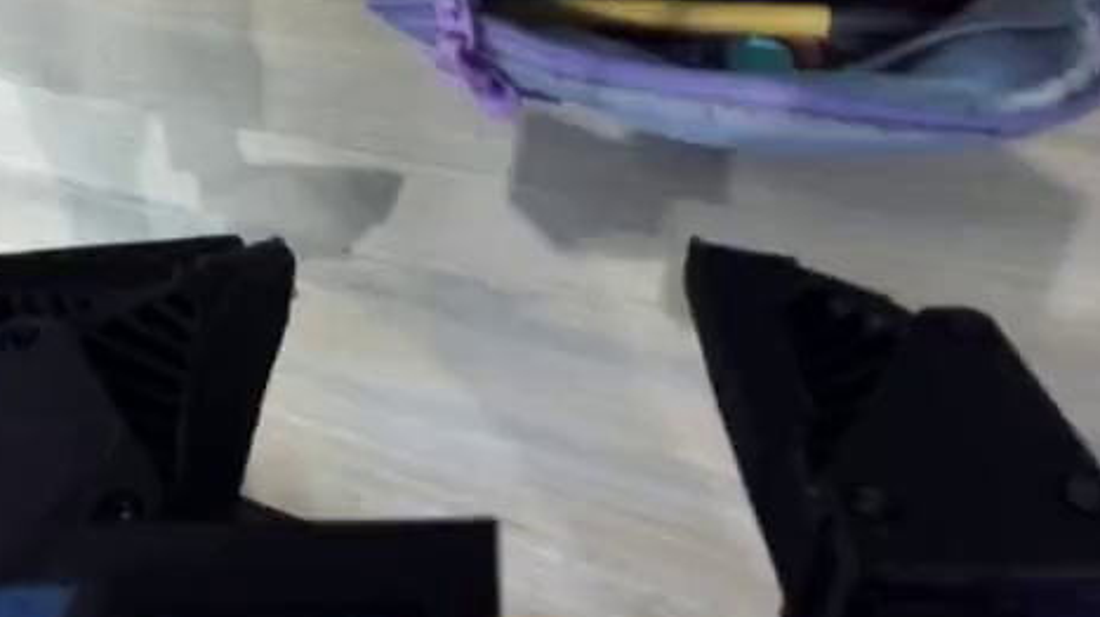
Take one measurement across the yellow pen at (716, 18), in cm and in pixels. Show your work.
Actual span ≈ 8.5 cm
Opposite edges: (554, 14), (829, 22)
Apparent span = sqrt((829 - 554)^2 + (22 - 14)^2) = 275 px
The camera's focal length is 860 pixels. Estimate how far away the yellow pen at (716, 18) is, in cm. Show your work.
Distance = focal length * actual span / apparent span = 860 * 8.5 / 275 = 26.6 cm
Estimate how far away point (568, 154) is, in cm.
33.7
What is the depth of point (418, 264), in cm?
37.6
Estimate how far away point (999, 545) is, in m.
0.091
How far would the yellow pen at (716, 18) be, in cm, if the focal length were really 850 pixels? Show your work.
Distance = focal length * actual span / apparent span = 850 * 8.5 / 275 = 26.3 cm
